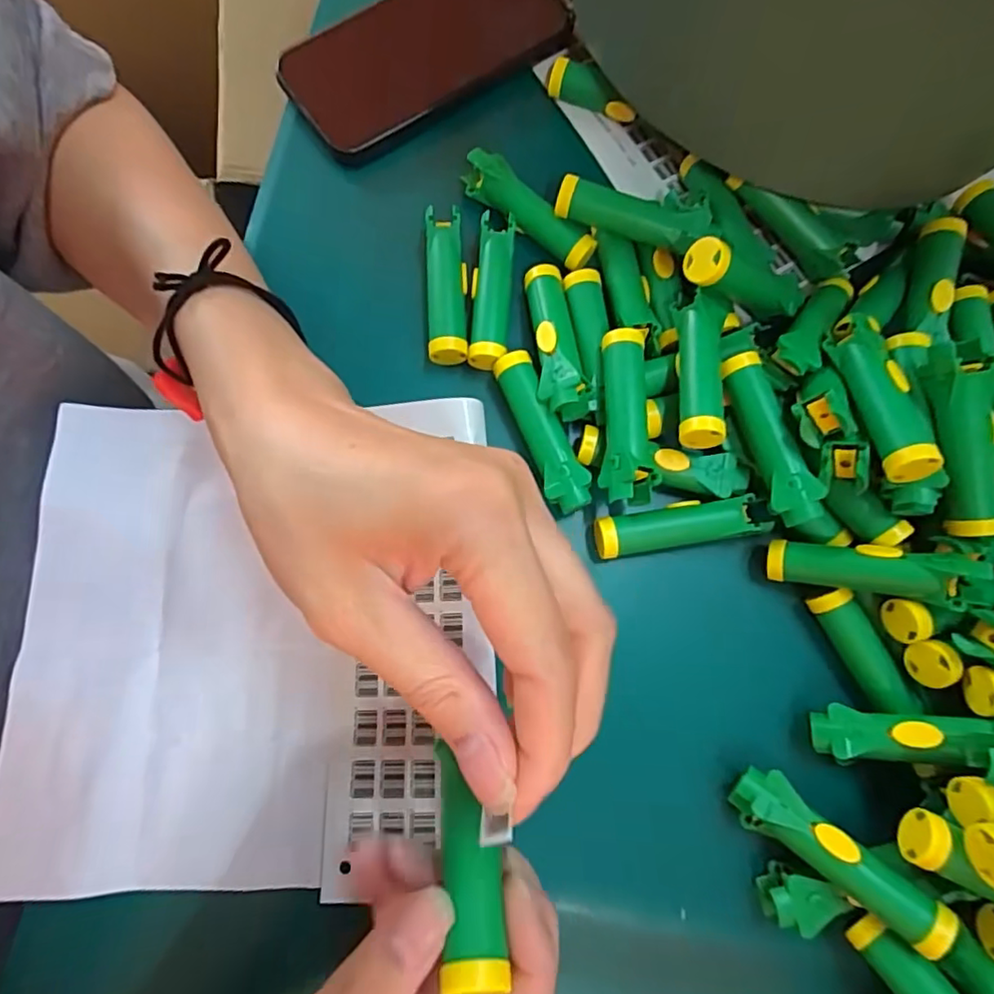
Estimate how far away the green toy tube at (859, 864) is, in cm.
23.5
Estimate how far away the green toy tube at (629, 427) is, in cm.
27.3
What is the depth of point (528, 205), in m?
0.299
